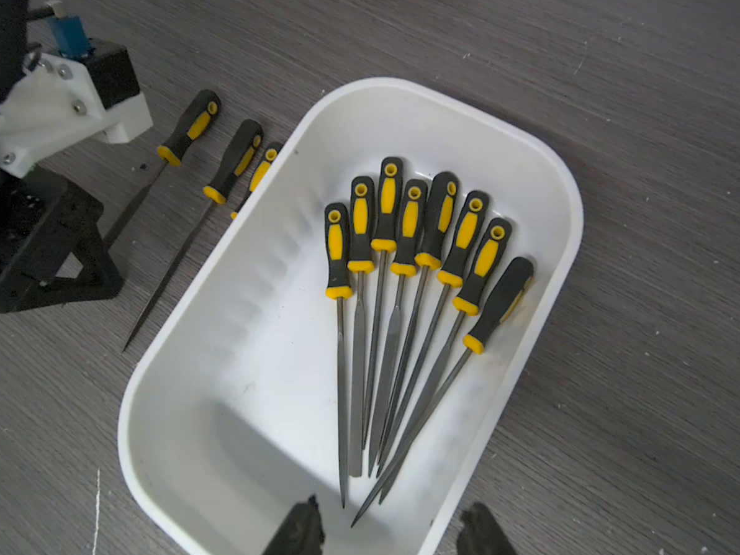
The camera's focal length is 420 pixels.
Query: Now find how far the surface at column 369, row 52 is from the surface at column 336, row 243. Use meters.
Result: 0.162 m
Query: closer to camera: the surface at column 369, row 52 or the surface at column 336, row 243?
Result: the surface at column 336, row 243
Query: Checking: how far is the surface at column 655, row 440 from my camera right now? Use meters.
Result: 0.225 m
